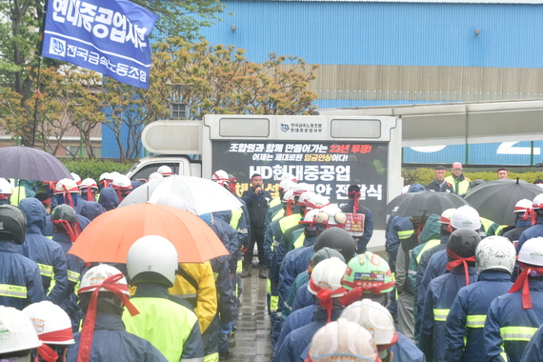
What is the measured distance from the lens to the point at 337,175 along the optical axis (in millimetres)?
14704

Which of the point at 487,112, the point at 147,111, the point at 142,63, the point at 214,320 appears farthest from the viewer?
the point at 147,111

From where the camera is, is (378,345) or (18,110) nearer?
(378,345)

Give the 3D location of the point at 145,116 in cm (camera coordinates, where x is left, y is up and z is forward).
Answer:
(423, 216, 2605)

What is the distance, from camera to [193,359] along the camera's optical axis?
4415 mm

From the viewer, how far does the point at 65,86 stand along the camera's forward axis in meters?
24.4

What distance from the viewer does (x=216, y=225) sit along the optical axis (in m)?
8.44

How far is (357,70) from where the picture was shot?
37892 mm

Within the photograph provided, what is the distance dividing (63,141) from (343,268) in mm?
30152

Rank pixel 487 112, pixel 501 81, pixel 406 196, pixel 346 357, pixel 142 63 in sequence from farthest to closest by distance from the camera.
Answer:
pixel 501 81 → pixel 487 112 → pixel 142 63 → pixel 406 196 → pixel 346 357

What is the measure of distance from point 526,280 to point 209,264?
7.98 ft

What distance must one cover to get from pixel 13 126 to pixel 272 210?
1394 cm

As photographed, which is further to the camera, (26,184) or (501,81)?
(501,81)

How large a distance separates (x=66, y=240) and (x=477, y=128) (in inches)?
597

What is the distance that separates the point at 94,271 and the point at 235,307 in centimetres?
548

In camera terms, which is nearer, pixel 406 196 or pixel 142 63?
pixel 406 196

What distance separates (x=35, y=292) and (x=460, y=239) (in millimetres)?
3481

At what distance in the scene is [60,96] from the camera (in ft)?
81.0

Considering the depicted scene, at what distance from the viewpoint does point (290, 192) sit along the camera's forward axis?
1066 centimetres

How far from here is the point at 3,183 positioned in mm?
9587

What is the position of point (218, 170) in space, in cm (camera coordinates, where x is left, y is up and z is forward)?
(94, 18, 1386)

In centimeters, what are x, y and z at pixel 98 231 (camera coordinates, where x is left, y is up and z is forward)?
(130, -38, 584)

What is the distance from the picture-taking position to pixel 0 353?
2999 mm
